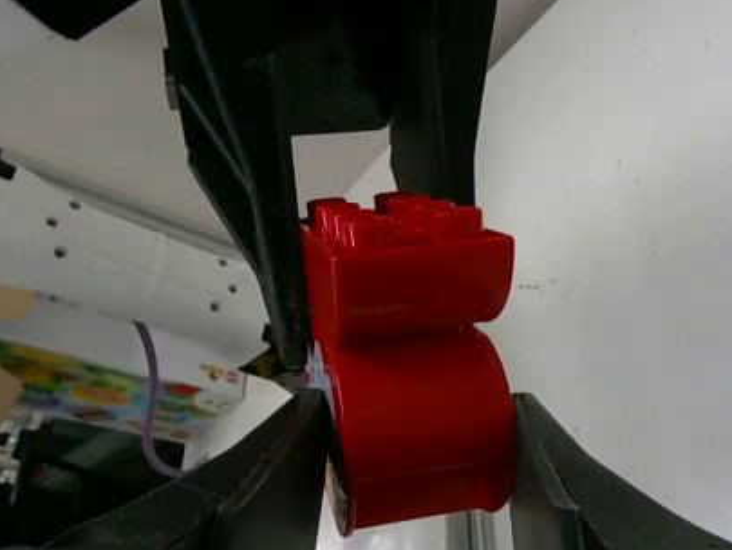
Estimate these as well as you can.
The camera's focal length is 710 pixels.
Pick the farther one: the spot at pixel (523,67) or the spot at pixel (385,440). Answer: The spot at pixel (523,67)
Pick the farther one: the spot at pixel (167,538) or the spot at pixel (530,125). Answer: The spot at pixel (530,125)
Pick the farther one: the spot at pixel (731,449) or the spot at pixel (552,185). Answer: The spot at pixel (552,185)
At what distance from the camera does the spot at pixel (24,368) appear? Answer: 876 mm
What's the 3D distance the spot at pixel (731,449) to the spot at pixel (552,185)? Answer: 260 mm
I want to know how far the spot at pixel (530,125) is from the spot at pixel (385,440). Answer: 516 mm
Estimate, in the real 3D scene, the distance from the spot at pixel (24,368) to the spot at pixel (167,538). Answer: 892 mm
